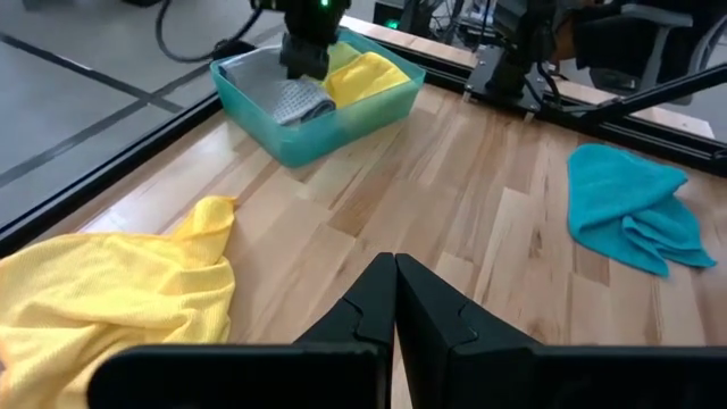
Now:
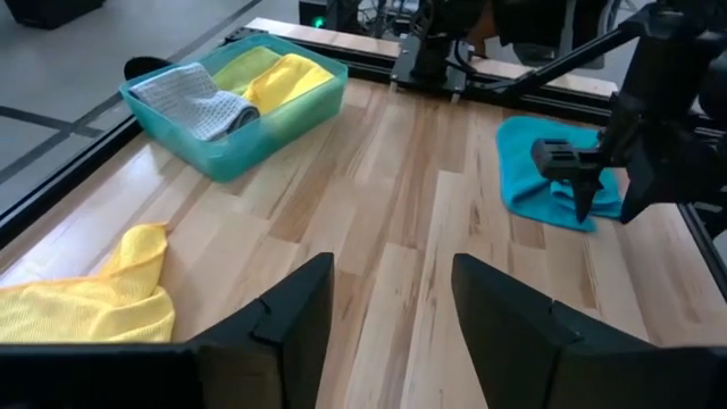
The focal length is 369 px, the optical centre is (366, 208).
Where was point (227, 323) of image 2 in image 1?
on the gripper
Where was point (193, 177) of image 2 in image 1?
[264, 159]
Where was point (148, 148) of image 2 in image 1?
[225, 125]
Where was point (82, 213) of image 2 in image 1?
[162, 176]
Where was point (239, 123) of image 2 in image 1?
[314, 112]
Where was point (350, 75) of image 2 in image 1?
[425, 80]
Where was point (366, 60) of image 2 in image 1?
[441, 67]
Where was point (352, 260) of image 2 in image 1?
hidden
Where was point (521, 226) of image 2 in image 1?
[586, 258]
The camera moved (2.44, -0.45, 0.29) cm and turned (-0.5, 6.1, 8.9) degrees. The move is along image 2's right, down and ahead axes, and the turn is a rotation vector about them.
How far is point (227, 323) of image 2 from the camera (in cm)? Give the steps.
Same point in image 1: it moves with the camera, so can't triangulate
Depth by eye ≈ 6.3 cm
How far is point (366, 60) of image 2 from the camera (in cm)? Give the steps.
Same point in image 1: (441, 67)
Lens distortion: small
Without the rotation = (441, 67) rotated by (0.5, -6.1, -8.9) degrees = (379, 58)
Disparity in x = 379 - 366 = 13 px
Pixels from centre = 379 - 366 = 13 px
Depth = (focal length × move right - pixels from centre × move ahead) / disparity = (369 × 2.44 - 13 × 0.29) / 13 = (900.36 - 3.77) / 13 = 896.59 / 13 = 69.0 cm
